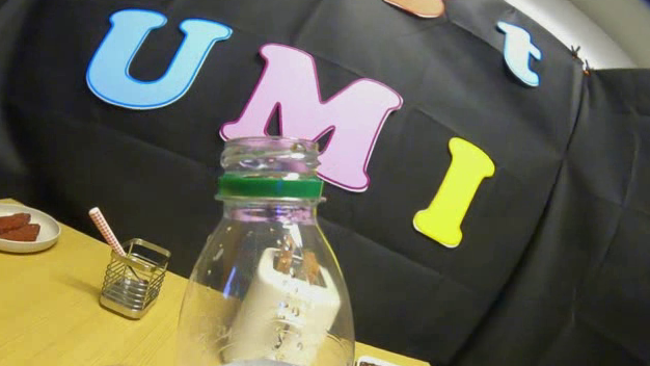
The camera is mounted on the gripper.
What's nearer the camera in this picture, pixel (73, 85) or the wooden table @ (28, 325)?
The wooden table @ (28, 325).

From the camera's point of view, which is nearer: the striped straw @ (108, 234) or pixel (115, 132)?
The striped straw @ (108, 234).

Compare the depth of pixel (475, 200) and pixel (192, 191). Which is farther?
Pixel (475, 200).

